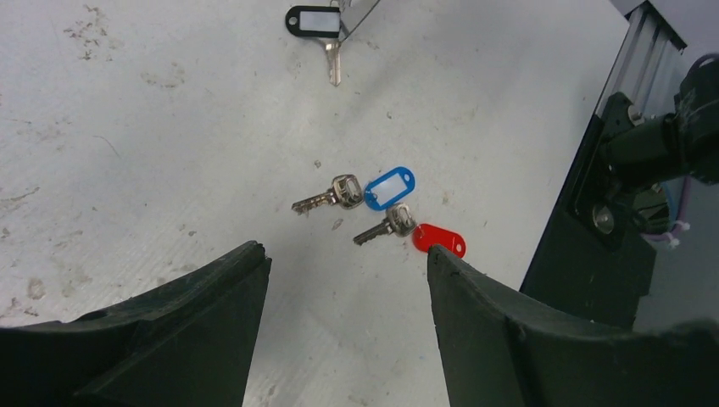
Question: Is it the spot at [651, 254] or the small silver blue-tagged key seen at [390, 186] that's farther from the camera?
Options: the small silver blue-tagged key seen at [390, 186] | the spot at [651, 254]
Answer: the spot at [651, 254]

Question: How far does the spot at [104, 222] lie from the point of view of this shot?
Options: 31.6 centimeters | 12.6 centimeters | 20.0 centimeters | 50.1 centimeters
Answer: 20.0 centimeters

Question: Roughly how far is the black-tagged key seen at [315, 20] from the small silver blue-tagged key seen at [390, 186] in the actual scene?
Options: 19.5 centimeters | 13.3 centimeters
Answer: 13.3 centimeters

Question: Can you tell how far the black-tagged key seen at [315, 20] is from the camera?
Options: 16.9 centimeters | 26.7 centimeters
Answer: 26.7 centimeters

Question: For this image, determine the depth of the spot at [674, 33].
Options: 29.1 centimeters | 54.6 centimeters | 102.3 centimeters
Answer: 54.6 centimeters

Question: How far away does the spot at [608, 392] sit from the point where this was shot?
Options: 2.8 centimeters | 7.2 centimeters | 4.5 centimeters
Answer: 4.5 centimeters

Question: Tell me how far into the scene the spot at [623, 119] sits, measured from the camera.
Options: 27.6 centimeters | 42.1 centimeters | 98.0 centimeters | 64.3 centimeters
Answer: 42.1 centimeters

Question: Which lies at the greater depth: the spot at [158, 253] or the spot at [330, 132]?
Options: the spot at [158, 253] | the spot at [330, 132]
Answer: the spot at [330, 132]

